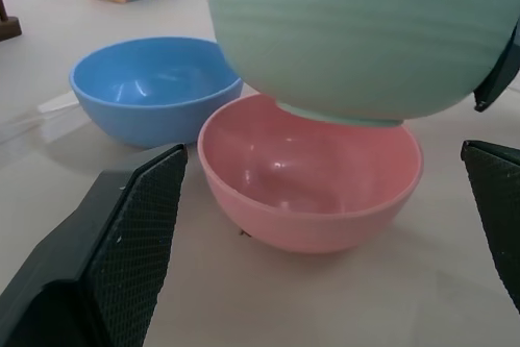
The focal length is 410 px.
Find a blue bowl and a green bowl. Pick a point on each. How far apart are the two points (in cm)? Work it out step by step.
Blue bowl: at (150, 92), depth ≈ 36.8 cm
Green bowl: at (356, 38), depth ≈ 13.9 cm
Gap in the image plane ≈ 14.8 cm
Depth gap = 36.8 − 13.9 = 22.9 cm
Straight-line distance = √(gap in the image plane² + depth gap²) = √(14.8² + 22.9²) = 27.3 cm
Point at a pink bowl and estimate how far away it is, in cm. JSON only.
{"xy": [307, 186], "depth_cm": 28.1}
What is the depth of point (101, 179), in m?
0.076
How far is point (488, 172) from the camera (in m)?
0.088
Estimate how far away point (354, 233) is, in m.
0.200
